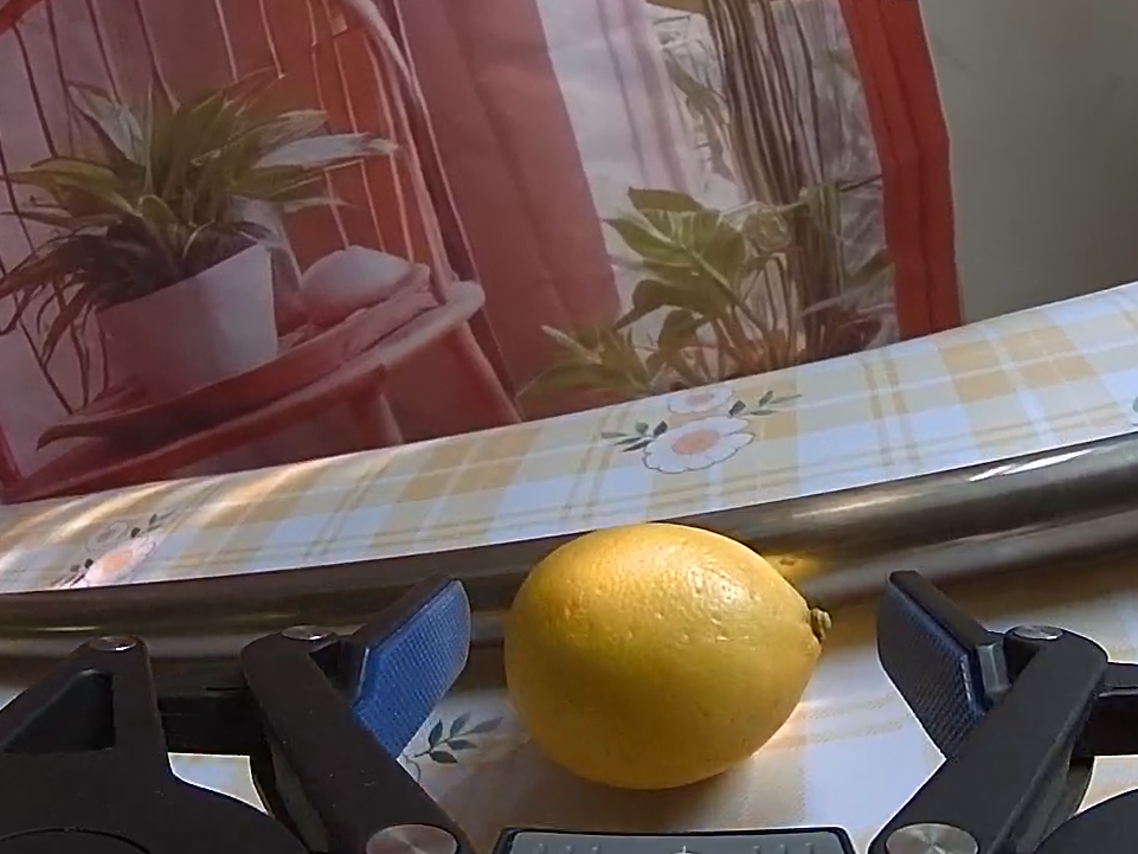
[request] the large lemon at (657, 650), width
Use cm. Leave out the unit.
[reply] 5.8
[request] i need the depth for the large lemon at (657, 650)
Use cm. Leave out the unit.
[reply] 15.6
